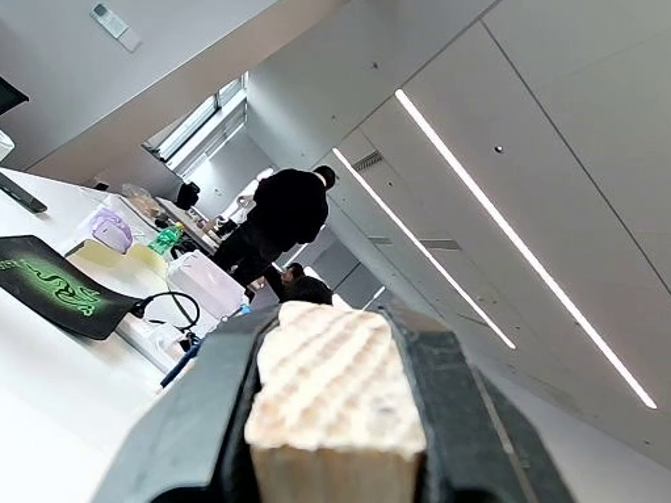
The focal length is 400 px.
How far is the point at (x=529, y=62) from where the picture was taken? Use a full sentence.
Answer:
The z-distance from the camera to the point at (x=529, y=62) is 2.36 m.
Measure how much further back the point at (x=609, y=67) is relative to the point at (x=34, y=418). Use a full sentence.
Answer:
From the viewpoint, the point at (x=609, y=67) is farther than the point at (x=34, y=418) by approximately 1.66 m.
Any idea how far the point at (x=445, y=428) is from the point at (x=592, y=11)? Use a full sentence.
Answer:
Measured point to point, the point at (x=445, y=428) and the point at (x=592, y=11) are 2.48 m apart.
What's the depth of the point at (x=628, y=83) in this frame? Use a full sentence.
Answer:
The image puts the point at (x=628, y=83) at a depth of 2.04 m.
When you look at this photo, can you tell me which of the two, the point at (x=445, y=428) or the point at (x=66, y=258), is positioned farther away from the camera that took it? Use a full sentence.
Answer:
Out of the point at (x=445, y=428) and the point at (x=66, y=258), the one further from the camera is the point at (x=66, y=258).
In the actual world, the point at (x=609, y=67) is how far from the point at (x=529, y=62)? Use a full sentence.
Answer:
The vector from the point at (x=609, y=67) to the point at (x=529, y=62) has a length of 0.43 m.
